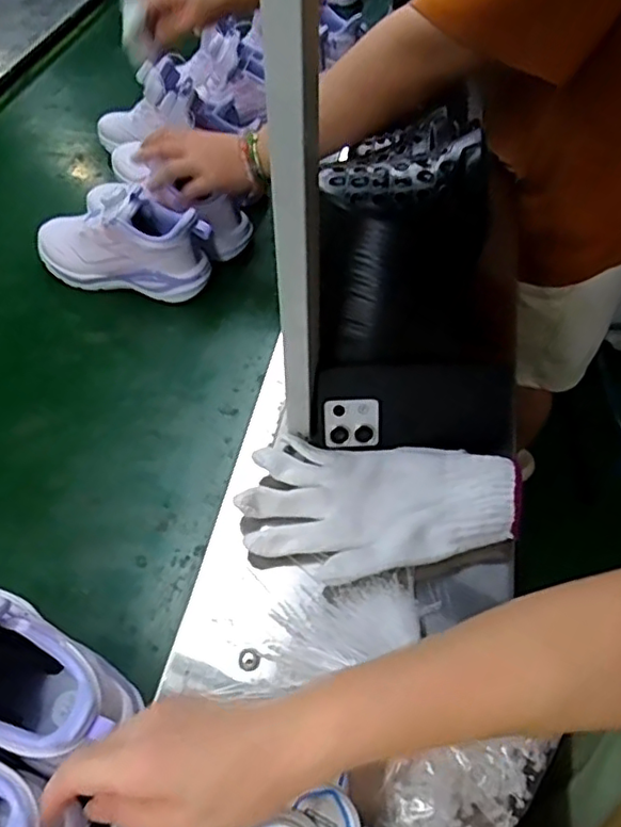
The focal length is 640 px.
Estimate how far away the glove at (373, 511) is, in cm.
50.0
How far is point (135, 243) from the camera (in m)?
0.674
